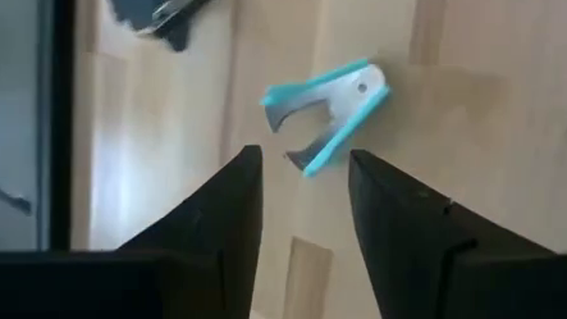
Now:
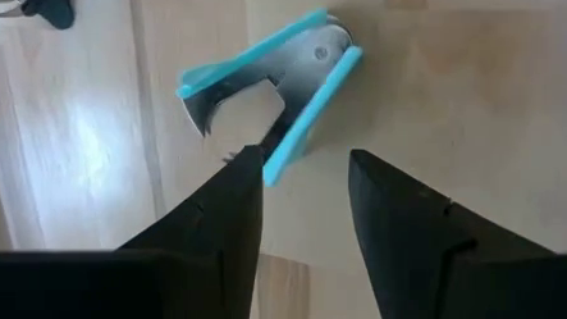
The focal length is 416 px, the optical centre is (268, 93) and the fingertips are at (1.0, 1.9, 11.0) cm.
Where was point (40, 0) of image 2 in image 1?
[168, 30]
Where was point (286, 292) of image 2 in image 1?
[309, 277]
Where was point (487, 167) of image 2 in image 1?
[468, 188]
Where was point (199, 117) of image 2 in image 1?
[275, 120]
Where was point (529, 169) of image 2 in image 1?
[497, 193]
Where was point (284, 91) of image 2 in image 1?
[334, 110]
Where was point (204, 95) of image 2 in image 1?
[281, 105]
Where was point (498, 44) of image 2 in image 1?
[482, 99]
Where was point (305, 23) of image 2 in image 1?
[355, 66]
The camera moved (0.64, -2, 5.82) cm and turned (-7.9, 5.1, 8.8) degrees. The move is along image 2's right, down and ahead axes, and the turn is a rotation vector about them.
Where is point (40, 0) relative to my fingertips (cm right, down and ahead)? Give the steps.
In image 1: (168, 30)
Lens distortion: small
Without the rotation = (168, 30) rotated by (7.9, -5.1, -8.8) degrees = (111, -13)
Shift in x = 111 - 40 = 71 px
Pixels from centre = 111 - 268 = -157 px
Depth = (focal length * move right - pixels from centre * move ahead) / shift = (416 * 0.64 - (-157) * 5.82) / 71 = (266.24 - (-913.74)) / 71 = 1179.98 / 71 = 16.6 cm
Right of the camera = (x - centre x) * depth / focal length = (40 - 268) * 16.6 / 416 = -9.1 cm
Down from the camera = (y - centre y) * depth / focal length = (0 - 93) * 16.6 / 416 = -3.7 cm
Offset = (right, down, depth) - fingertips = (-9.1, -3.7, 16.6) - (1.0, 1.9, 11.0) = (-10.1, -5.6, 5.6) cm
Would closing now pinch that exact spot? no
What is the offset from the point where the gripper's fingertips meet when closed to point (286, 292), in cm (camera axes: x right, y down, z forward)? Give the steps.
In image 1: (309, 277)
Lens distortion: small
Without the rotation = (309, 277) rotated by (7.9, -5.1, -8.8) degrees = (293, 206)
Shift in y = 206 - 292 = -86 px
Pixels from centre = 206 - 93 = 113 px
Depth = (focal length * move down - pixels from centre * move ahead) / shift = (416 * (-2) - 113 * 5.82) / (-86) = (-832 - 657.66) / (-86) = -1489.66 / (-86) = 17.3 cm
Right of the camera = (x - centre x) * depth / focal length = (286 - 268) * 17.3 / 416 = 0.7 cm
Down from the camera = (y - centre y) * depth / focal length = (292 - 93) * 17.3 / 416 = 8.3 cm
Offset = (right, down, depth) - fingertips = (0.7, 8.3, 17.3) - (1.0, 1.9, 11.0) = (-0.3, 6.4, 6.3) cm
Would closing now pinch that exact spot? no
